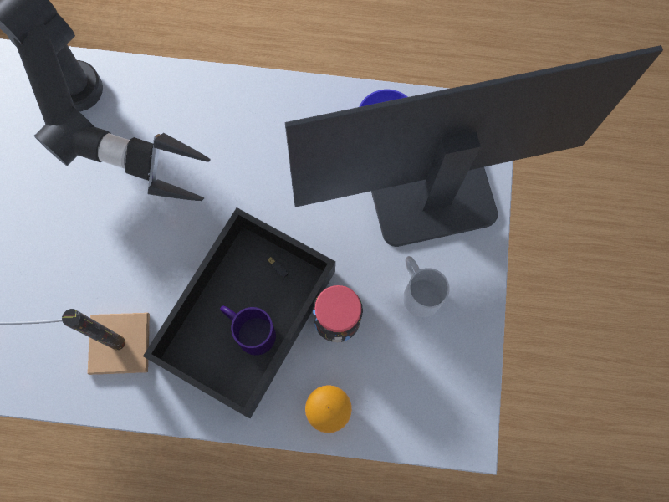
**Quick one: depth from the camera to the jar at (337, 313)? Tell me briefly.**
1.20 meters.

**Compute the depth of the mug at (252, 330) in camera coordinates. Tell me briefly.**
About 1.30 meters from the camera.

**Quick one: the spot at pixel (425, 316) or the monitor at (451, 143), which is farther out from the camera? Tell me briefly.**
The spot at pixel (425, 316) is further.

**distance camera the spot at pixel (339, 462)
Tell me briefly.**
Somewhere near 2.10 meters.

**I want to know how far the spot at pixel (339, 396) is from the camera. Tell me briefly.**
About 1.21 meters.

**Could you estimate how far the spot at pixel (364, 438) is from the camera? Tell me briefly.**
Depth: 1.26 meters.

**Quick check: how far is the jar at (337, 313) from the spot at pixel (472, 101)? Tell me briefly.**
Around 0.41 meters.

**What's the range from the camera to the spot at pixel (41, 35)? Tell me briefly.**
It's 1.19 meters away.

